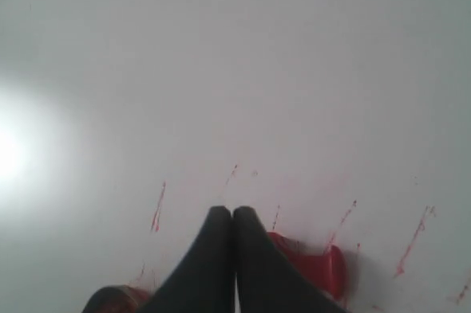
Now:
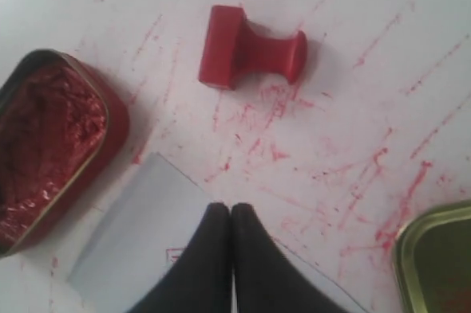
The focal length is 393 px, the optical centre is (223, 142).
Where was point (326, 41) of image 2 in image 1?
[361, 251]
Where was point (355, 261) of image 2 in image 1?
out of view
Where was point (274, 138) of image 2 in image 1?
out of view
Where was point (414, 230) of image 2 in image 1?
out of view
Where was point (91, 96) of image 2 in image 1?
out of view
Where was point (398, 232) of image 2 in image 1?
out of view
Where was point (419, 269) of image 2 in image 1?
out of view
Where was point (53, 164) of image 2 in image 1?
out of view
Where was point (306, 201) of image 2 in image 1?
out of view
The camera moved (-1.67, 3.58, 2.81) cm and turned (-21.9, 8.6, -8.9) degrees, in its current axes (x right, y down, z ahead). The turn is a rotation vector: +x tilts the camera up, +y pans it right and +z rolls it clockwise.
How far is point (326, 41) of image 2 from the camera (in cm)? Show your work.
Same point in image 1: (361, 251)
Lens distortion: small
Corrected for the turn = (361, 251) rotated by (21.9, -8.6, 8.9) degrees = (288, 111)
Parallax in y = 111 − 41 = 70 px
Pixels from centre = 111 − 142 = -31 px
Depth = (focal length × move down − pixels from centre × move ahead) / parallax = (393 × 3.58 − (-31) × 2.81) / 70 = (1406.94 − (-87.11)) / 70 = 1494.05 / 70 = 21.3 cm
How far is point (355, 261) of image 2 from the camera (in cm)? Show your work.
Same point in image 1: out of view, so can't triangulate
Depth ≈ 20.0 cm
